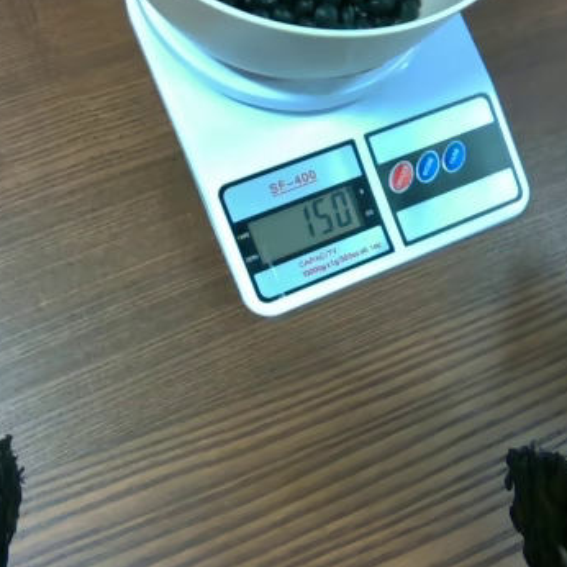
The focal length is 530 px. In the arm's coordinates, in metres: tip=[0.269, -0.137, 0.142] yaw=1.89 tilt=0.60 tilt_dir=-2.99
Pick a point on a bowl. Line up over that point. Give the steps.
Bowl: pixel (294, 38)
Spot straight below the gripper: (238, 402)
Error right in the image ≈ 0.010 m
Error up in the image ≈ 0.118 m
Image right, in the arm's axes = (cos(yaw), sin(yaw)) = (cos(1.89), sin(1.89)) = (-0.314, 0.949)
Image up, in the arm's axes = (-sin(yaw), cos(yaw)) = (-0.949, -0.314)
Move = error right × image right + error up × image up = 0.010 × (-0.314, 0.949) + 0.118 × (-0.949, -0.314) = (-0.115, -0.028) m
Goal = tip + move = (0.269, -0.137) + (-0.115, -0.028) = (0.154, -0.165) m
Distance to move = √((-0.115)² + (-0.028)²) = 0.118 m
Lined up before moving (within 0.02 m)? 0.118 ≥ 0.02, so no
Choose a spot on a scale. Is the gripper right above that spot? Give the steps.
Scale: pixel (441, 89)
Spot straight below the gripper: (238, 402)
Error right in the image ≈ 0.093 m
Error up in the image ≈ 0.147 m
Image right, in the arm's axes = (cos(yaw), sin(yaw)) = (cos(1.89), sin(1.89)) = (-0.314, 0.949)
Image up, in the arm's axes = (-sin(yaw), cos(yaw)) = (-0.949, -0.314)
Move = error right × image right + error up × image up = 0.093 × (-0.314, 0.949) + 0.147 × (-0.949, -0.314) = (-0.169, 0.042) m
Goal = tip + move = (0.269, -0.137) + (-0.169, 0.042) = (0.100, -0.095) m
Distance to move = √((-0.169)² + 0.042²) = 0.174 m
Lined up (within 0.02 m)? 0.174 ≥ 0.02, so no
